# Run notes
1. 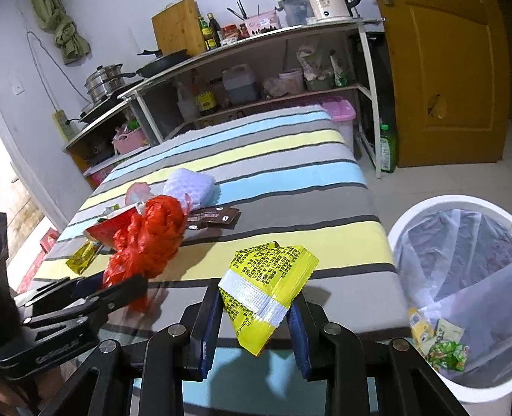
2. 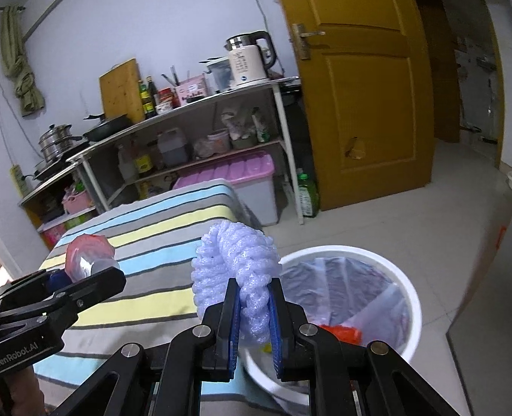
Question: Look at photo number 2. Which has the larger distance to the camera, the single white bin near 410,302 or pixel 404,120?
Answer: pixel 404,120

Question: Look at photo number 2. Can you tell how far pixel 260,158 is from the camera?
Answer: 125.1 centimetres

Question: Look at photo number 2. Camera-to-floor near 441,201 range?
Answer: 106.9 centimetres

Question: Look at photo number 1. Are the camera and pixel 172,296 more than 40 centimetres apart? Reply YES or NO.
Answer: NO

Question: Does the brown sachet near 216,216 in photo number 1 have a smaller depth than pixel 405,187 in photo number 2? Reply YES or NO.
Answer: YES

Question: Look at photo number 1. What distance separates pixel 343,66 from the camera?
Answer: 96.1 centimetres

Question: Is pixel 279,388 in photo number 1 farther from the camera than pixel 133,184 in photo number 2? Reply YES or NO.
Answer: NO

